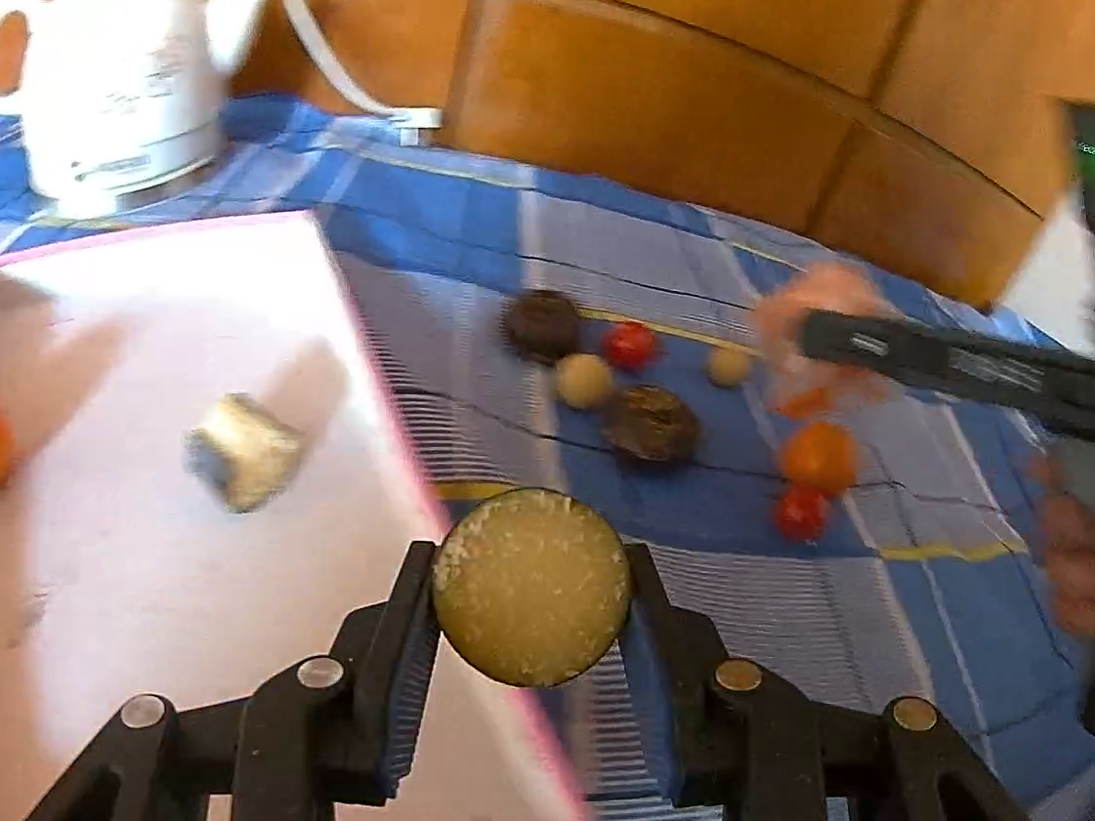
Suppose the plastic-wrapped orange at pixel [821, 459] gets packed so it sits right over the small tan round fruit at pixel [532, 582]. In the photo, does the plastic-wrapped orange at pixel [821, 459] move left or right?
Left.

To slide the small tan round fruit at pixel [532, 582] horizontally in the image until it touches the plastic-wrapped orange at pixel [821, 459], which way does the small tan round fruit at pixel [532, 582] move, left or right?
Right.

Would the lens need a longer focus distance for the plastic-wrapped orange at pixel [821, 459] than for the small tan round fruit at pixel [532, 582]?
Yes.

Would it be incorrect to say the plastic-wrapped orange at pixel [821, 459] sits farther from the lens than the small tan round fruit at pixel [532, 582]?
No.

